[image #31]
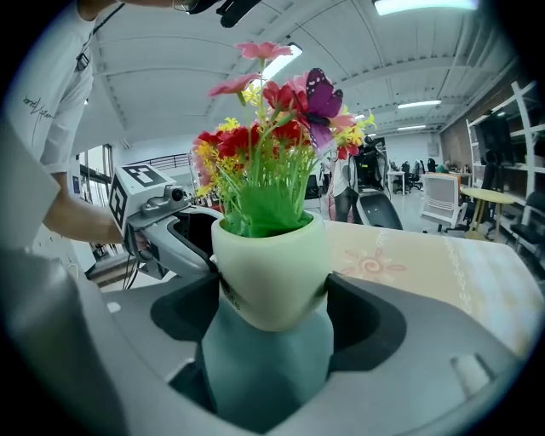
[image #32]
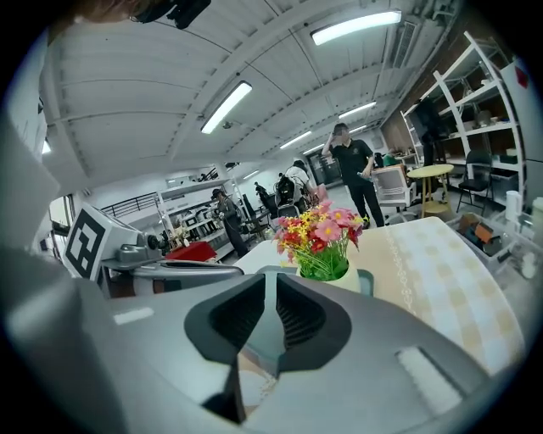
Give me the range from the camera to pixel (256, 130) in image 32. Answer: approx. 3254 mm
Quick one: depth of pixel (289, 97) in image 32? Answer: approx. 2277 mm
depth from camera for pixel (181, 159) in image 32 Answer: approx. 2898 mm
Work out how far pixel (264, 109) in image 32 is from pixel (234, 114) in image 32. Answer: approx. 714 mm
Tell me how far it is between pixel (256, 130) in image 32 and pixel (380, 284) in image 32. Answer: approx. 3996 mm
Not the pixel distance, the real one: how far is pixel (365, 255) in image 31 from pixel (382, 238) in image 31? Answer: approx. 88 mm
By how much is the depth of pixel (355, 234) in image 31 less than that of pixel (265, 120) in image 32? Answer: 2709 mm
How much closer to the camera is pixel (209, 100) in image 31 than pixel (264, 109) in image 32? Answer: 526 mm
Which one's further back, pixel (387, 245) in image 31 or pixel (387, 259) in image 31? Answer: pixel (387, 245) in image 31
